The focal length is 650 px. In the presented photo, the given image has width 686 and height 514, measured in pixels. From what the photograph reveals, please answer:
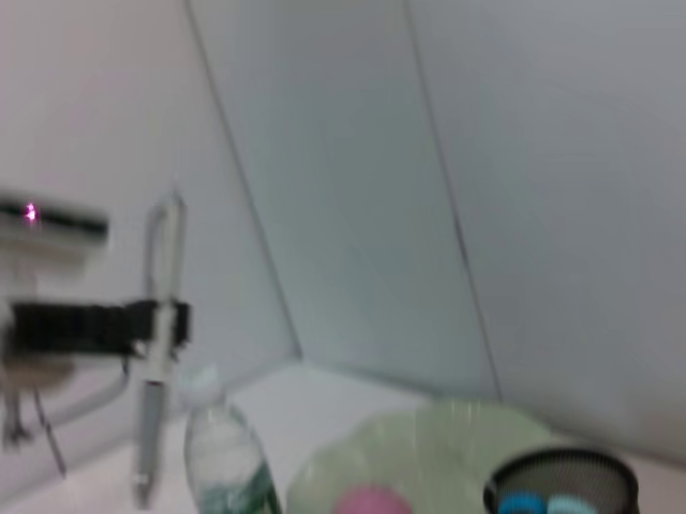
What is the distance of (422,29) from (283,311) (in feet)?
1.724

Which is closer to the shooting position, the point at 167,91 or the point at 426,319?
the point at 426,319

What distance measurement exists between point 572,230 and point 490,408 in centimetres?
16.9

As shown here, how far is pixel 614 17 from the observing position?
1.513ft

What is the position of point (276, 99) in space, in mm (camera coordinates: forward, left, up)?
(823, 94, 203)

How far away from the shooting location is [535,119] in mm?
538

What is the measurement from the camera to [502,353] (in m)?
0.654

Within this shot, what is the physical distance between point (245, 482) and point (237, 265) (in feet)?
1.691

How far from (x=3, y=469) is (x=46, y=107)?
45.7 centimetres

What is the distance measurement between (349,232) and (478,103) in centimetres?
26.8

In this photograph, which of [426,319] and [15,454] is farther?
[15,454]

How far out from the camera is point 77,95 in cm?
83.8

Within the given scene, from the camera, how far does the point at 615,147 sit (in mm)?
488

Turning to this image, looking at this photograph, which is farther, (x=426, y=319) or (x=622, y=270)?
(x=426, y=319)

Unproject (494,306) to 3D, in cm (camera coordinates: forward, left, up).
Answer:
(64.1, -14.2, -4.7)

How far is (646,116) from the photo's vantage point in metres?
0.463

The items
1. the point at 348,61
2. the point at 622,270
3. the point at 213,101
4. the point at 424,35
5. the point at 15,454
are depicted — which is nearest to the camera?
the point at 622,270

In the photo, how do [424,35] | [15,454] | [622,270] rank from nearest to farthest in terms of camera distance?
[622,270] < [424,35] < [15,454]

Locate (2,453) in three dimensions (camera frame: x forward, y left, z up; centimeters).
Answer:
(82.0, 43.6, -24.4)

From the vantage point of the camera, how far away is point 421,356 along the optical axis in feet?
2.510

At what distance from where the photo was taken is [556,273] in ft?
1.855

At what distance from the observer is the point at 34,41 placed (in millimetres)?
809

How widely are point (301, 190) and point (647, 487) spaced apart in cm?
52.6
